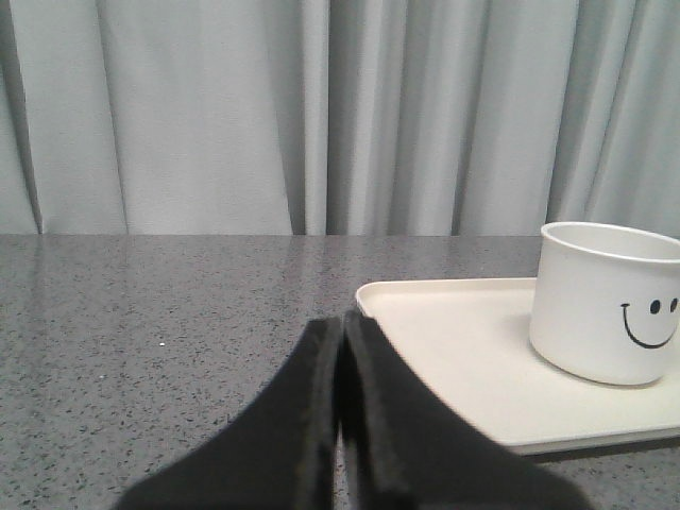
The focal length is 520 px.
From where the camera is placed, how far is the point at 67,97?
54.4 cm

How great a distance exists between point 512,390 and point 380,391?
270 mm

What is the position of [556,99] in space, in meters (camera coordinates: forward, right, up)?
(0.666, 0.273, 0.168)

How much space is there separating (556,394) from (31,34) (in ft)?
1.843

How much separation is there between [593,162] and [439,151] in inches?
8.88

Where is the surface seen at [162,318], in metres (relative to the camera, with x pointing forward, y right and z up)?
(0.397, -0.135, -0.066)

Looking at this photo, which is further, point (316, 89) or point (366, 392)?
point (316, 89)

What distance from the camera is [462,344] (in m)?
0.378

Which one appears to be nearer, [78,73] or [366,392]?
[366,392]

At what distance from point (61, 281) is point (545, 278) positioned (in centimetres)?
39.5

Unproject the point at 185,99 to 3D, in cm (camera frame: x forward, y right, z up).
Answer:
(58.1, -17.2, 14.7)

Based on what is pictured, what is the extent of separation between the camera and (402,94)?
2.171 feet

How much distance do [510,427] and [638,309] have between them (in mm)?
107

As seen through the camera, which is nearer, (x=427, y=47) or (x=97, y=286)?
(x=97, y=286)

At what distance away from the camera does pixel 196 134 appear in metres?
0.592

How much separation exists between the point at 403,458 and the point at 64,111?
587mm

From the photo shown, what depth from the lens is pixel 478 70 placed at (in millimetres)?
671

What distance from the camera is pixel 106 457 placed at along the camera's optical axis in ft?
0.816

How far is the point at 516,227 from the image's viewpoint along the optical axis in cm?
71.7

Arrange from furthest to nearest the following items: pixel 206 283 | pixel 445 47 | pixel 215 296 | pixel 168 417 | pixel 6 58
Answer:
pixel 445 47, pixel 6 58, pixel 206 283, pixel 215 296, pixel 168 417

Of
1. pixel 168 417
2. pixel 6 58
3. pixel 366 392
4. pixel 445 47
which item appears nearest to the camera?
pixel 366 392

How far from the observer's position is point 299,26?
1.952 ft

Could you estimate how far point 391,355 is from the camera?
0.315 ft
